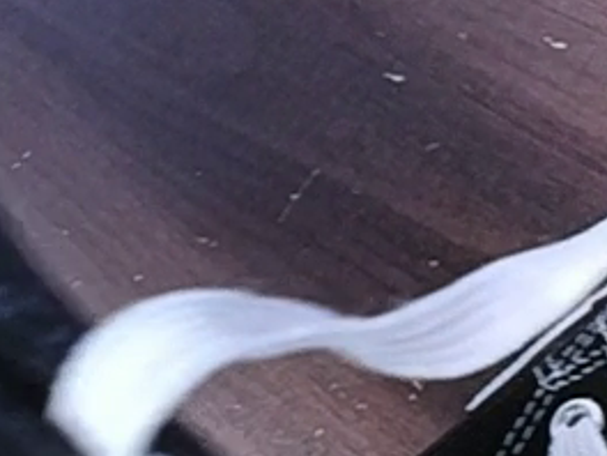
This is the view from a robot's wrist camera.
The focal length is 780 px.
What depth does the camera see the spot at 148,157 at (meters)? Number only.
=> 0.246
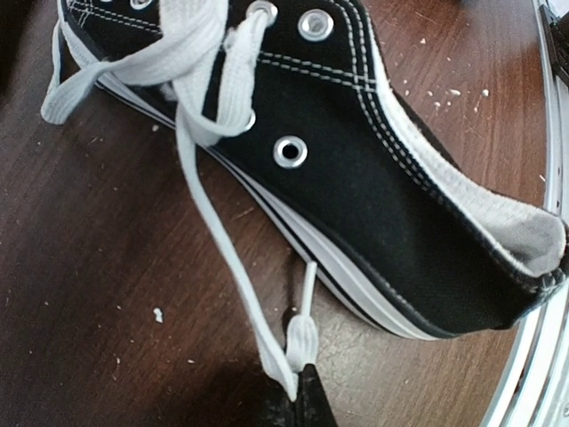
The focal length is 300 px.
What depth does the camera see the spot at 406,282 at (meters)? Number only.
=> 0.077
